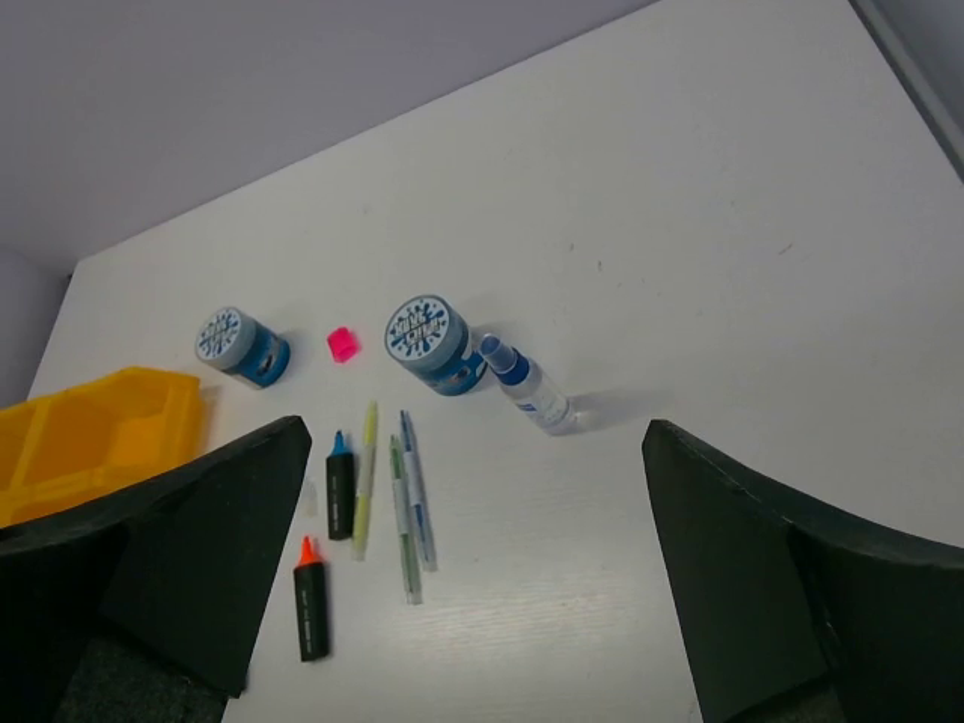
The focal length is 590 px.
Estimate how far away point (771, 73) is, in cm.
53.3
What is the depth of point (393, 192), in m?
0.685
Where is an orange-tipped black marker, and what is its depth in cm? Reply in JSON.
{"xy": [312, 571], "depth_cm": 48.8}
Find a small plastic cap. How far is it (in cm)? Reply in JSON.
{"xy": [500, 354], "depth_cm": 37.2}
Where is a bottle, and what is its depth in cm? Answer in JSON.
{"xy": [523, 380], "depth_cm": 39.3}
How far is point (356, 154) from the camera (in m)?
0.750
